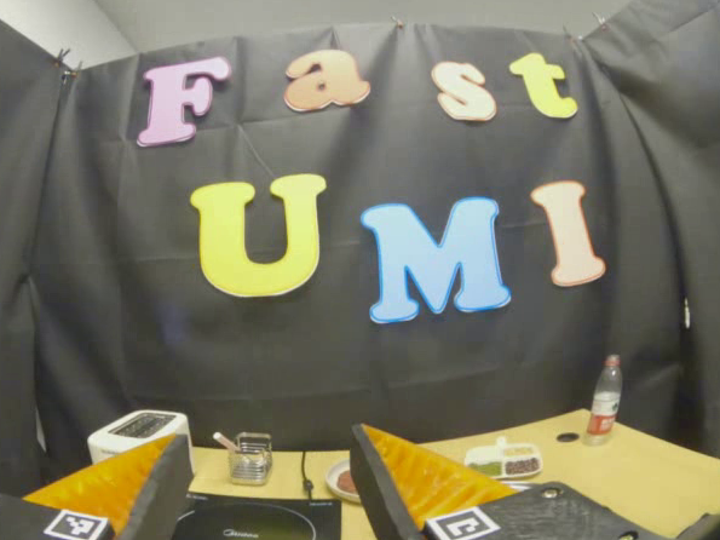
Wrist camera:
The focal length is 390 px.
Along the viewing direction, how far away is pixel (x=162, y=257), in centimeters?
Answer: About 90.7 centimeters
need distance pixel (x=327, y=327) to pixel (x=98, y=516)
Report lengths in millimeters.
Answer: About 871 millimeters
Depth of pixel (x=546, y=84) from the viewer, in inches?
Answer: About 44.6 inches
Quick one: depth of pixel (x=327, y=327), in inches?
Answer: About 36.8 inches
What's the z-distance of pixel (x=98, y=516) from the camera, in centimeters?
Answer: About 6.8 centimeters
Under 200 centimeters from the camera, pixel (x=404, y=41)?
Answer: Yep
